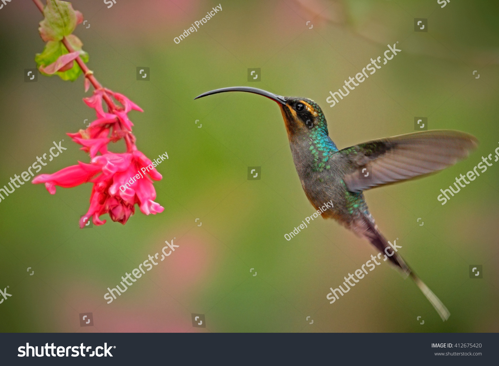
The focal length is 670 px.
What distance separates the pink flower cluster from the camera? Roughly 25.2 centimetres
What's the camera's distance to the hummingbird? Roughly 30.7 centimetres
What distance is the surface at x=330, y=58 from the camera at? Roughly 44.7 centimetres
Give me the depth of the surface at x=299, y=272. Roughly 44.2 centimetres
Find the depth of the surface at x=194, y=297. Roughly 43.3 centimetres
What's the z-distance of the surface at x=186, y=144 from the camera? Roughly 43.7 centimetres
